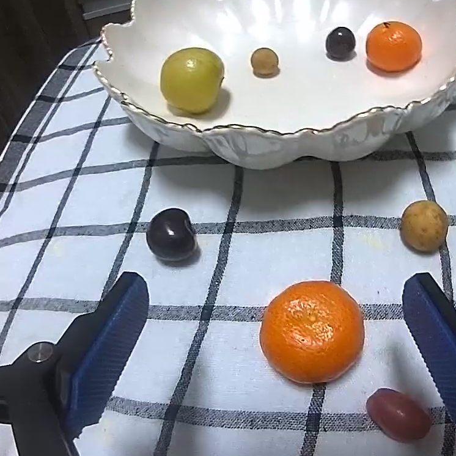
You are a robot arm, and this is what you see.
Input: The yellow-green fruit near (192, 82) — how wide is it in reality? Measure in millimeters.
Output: roughly 44 millimeters
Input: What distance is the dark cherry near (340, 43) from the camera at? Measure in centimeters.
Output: roughly 29.7 centimeters
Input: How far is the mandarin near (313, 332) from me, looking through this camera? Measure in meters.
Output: roughly 0.135 meters
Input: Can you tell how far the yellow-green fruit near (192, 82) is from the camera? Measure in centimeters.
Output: roughly 24.3 centimeters
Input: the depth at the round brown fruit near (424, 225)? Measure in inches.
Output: roughly 7.0 inches
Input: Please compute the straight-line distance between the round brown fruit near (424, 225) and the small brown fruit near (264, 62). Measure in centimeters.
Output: roughly 18.0 centimeters
